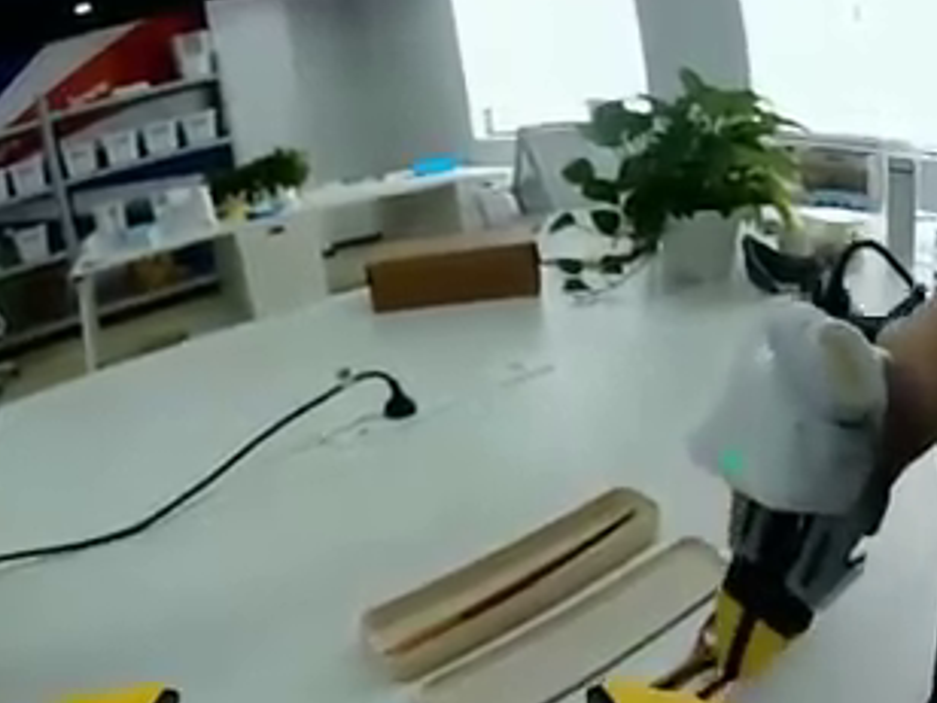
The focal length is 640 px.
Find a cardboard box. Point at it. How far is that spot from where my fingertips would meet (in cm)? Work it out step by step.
Where the fingertips would meet: pixel (392, 646), depth: about 12.4 cm
Cardboard box: pixel (476, 266), depth: about 109.0 cm
Forward = object depth - fingertip depth = 109.0 - 12.4 = 96.6 cm
Right of the fingertips: about 12.5 cm
Down from the fingertips: about -27.8 cm
Distance = sqrt(forward^2 + right^2 + down^2) = sqrt(96.6^2 + 12.5^2 + (-27.8)^2) = 101.3 cm
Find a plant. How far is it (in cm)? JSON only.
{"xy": [692, 153], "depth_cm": 94.5}
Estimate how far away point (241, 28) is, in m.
5.180
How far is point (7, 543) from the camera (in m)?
0.589
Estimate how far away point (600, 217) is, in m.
1.000
